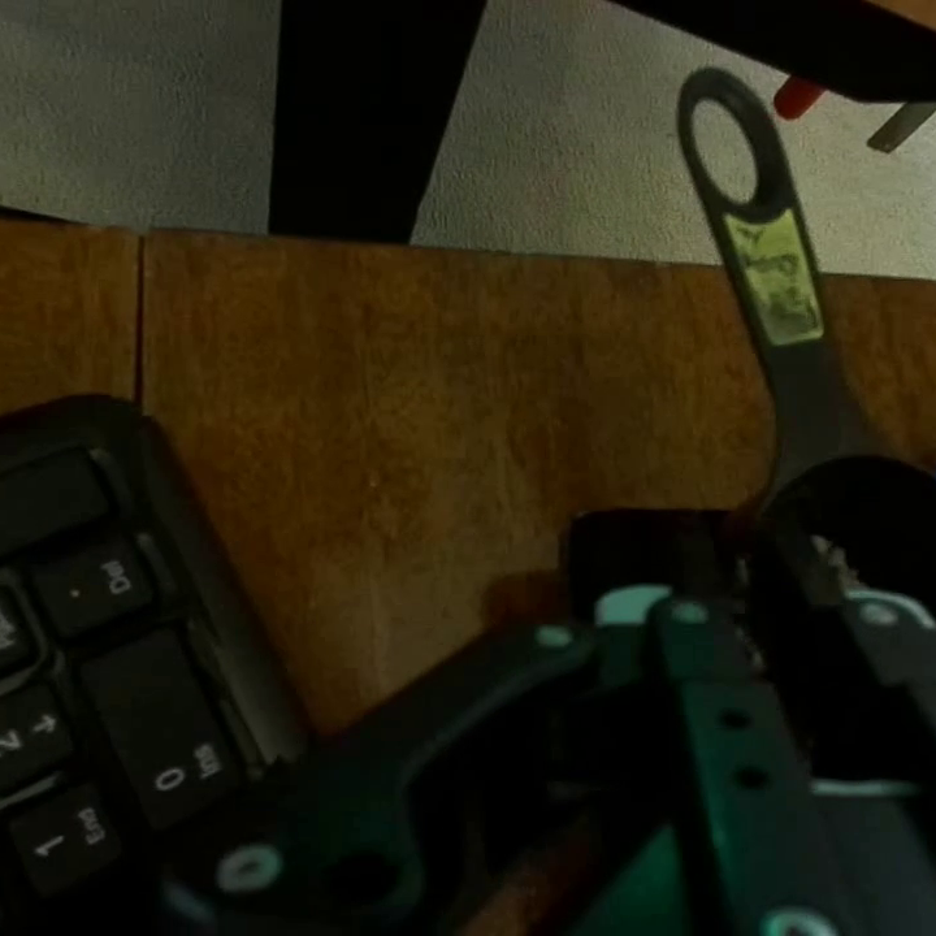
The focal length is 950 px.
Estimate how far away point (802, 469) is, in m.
0.179
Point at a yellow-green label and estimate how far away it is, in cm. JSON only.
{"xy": [763, 242], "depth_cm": 18.1}
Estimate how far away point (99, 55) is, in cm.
102.7
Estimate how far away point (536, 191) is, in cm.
115.5
